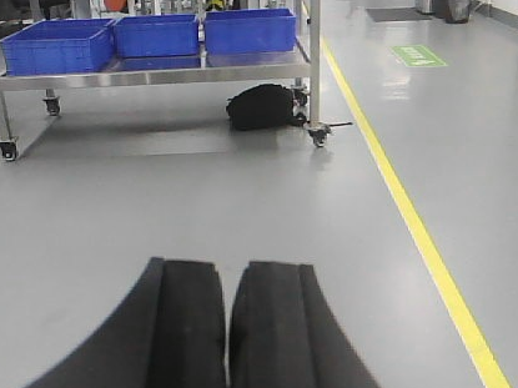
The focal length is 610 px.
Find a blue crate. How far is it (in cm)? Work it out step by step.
Location: (252, 30)
Endpoints: (205, 33), (294, 29)
Size in pixels = sqrt((294 - 205)**2 + (33 - 29)**2) = 89 px
True size ~ 43.0 cm
Depth = focal length * true size / size in pixels = 610 * 43.0 / 89 = 294.7 cm
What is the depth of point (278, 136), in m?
2.942
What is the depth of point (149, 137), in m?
3.028
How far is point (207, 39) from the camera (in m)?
2.975
